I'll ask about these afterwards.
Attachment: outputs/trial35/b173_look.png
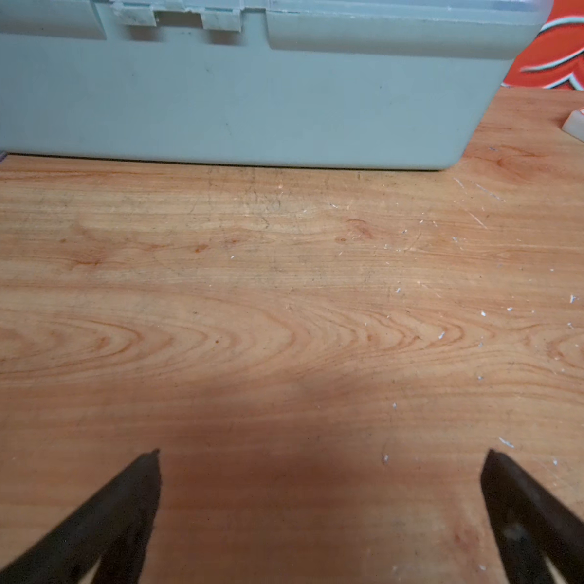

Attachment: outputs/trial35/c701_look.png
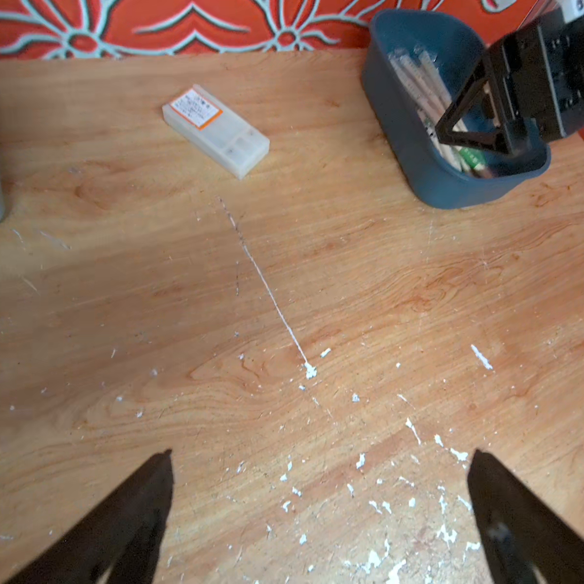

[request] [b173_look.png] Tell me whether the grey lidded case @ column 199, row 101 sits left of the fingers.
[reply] Yes.
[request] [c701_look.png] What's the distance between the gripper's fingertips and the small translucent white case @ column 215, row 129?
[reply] 12.3 inches.
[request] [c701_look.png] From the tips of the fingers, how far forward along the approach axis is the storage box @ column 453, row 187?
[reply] 10.9 inches.
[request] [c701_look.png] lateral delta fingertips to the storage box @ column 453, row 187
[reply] Right by 5.5 inches.
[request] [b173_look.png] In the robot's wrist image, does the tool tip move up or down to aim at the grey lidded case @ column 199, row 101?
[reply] Up.
